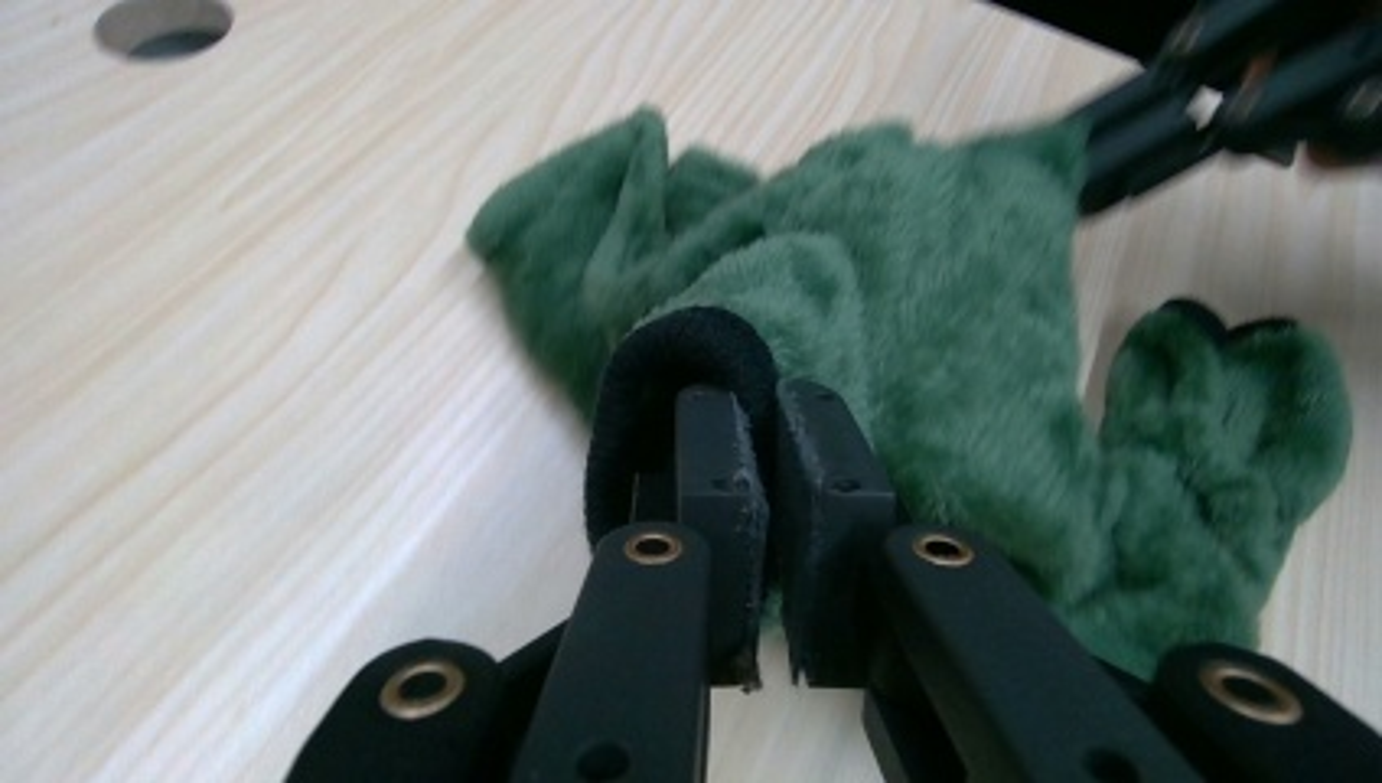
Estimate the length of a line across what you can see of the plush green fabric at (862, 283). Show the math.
Real size ≈ 23.8 cm
Edge pixels: (575, 146), (1320, 501)
Size in pixels = √((1320 − 575)² + (501 − 146)²) = 825 px
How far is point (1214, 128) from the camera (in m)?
0.17
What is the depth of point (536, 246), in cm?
21.4
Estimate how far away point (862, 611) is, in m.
0.08
